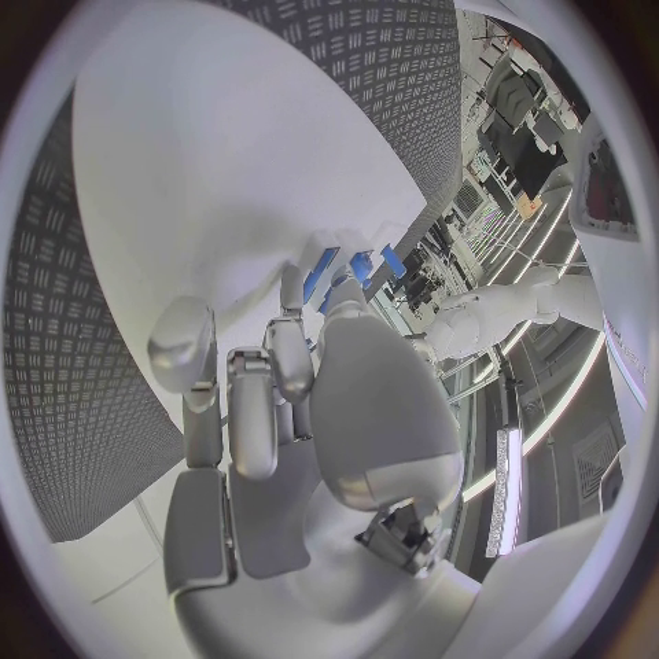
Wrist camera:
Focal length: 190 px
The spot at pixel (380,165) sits 0.11 meters from the camera.
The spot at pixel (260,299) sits 0.13 meters from the camera.
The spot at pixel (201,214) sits 0.05 meters from the camera.
